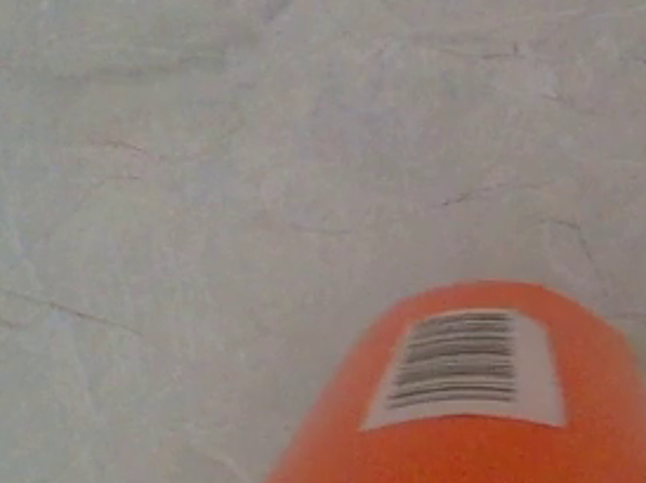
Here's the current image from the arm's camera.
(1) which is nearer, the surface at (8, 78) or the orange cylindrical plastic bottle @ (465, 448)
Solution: The orange cylindrical plastic bottle @ (465, 448).
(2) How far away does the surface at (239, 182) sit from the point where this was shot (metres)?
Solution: 0.193 metres.
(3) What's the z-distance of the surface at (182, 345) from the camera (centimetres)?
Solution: 19.1 centimetres.
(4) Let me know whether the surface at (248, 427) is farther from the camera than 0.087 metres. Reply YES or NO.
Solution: YES.
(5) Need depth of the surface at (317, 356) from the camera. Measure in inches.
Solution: 7.2 inches.
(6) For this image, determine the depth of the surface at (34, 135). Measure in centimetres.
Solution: 21.0 centimetres.
